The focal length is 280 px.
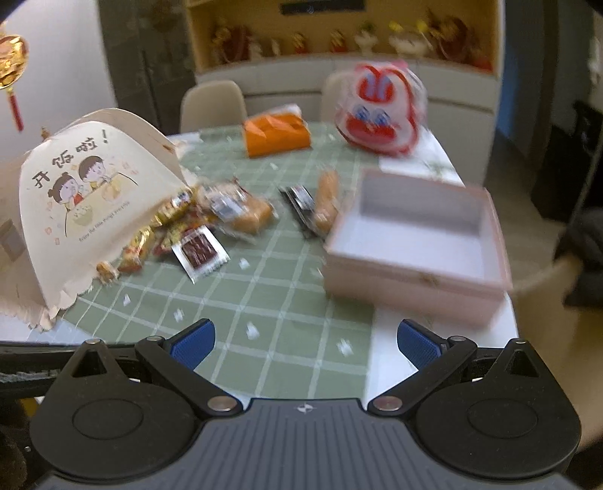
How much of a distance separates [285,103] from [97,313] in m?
1.394

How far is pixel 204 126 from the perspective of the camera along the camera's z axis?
53.57 inches

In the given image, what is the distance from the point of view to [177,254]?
1.237ft

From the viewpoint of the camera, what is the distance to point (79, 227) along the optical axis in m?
0.370

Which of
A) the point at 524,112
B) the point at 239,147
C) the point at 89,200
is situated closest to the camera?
the point at 89,200

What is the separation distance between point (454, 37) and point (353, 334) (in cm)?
165.6

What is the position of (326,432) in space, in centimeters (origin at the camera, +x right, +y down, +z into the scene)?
(0.4, 3.5, 4.8)

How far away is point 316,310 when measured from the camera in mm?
309

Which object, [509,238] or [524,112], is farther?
[524,112]

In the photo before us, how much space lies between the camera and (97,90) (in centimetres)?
141.0

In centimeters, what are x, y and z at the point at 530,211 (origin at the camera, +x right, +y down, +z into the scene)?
(179.3, -34.7, 168.8)

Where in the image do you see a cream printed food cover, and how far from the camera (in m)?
(94, 196), 0.392 m

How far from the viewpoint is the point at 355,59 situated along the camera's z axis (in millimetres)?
1128

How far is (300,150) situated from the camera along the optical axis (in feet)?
2.096

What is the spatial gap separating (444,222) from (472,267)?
0.309 feet

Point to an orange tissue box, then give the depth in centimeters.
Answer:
(277, 134), 60.8 centimeters

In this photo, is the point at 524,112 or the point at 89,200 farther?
the point at 524,112

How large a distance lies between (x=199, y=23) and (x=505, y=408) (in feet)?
6.403

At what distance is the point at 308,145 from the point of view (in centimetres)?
64.6

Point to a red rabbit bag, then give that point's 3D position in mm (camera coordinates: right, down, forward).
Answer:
(381, 113), at (163, -303, 536)
